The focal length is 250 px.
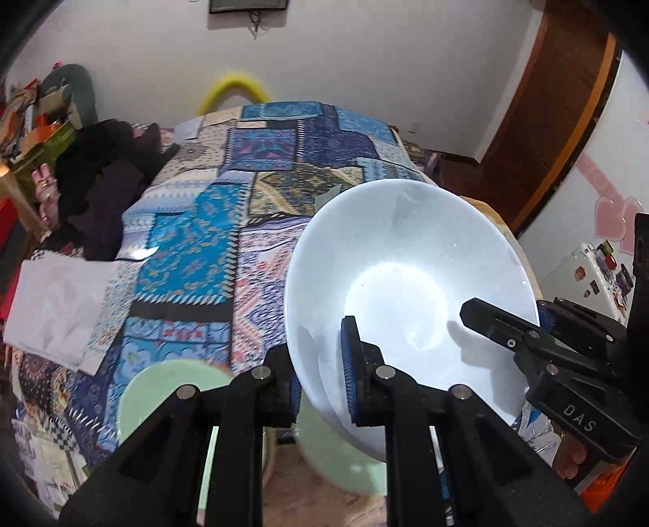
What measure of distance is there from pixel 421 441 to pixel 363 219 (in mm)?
104

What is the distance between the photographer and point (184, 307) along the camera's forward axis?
0.287m

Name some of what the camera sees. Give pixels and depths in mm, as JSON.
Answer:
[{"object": "patchwork bedspread", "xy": [227, 227], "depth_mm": 389}]

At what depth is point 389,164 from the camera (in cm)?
57.1

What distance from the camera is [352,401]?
71 mm

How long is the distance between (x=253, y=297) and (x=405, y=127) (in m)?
1.783

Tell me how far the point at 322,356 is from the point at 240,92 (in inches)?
58.46

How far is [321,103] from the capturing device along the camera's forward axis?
0.696 metres

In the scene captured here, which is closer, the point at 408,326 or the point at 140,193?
the point at 408,326

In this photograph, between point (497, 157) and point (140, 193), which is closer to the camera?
point (140, 193)

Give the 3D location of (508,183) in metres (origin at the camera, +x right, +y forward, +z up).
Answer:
(1.541, 1.595, 0.654)

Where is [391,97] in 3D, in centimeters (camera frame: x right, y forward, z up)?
(44.0, 134.9, 109.3)

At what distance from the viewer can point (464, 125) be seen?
5.350 feet

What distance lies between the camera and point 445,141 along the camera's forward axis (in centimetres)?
175.5

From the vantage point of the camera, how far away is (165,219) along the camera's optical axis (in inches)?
17.85

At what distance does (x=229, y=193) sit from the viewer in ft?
1.407

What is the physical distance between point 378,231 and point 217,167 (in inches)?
19.62

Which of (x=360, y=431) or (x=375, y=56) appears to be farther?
(x=375, y=56)
